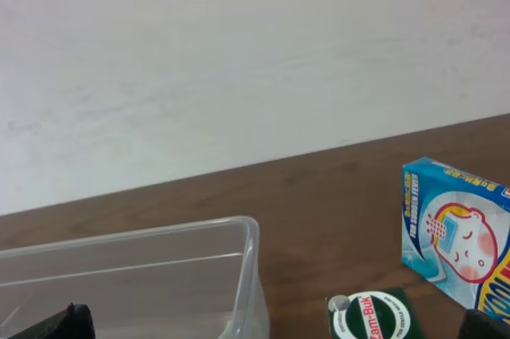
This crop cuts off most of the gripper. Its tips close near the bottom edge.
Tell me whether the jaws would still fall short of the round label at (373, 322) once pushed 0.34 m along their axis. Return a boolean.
False
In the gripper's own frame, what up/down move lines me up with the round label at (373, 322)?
0.121 m down
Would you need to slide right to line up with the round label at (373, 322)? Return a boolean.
True
